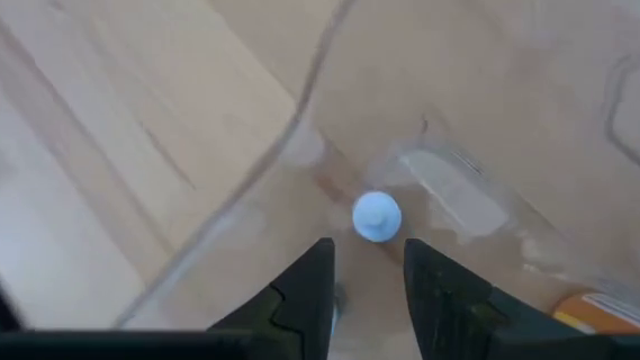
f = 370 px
How far in front of the end effector tip, along its axis, is the pale-capped bottle? (Unit: centimetres)
Answer: roughly 5.3cm
what's the side-to-side gap from the fingers to the pale-capped bottle
(Unit: centimetres)
Answer: 0.6cm to the right
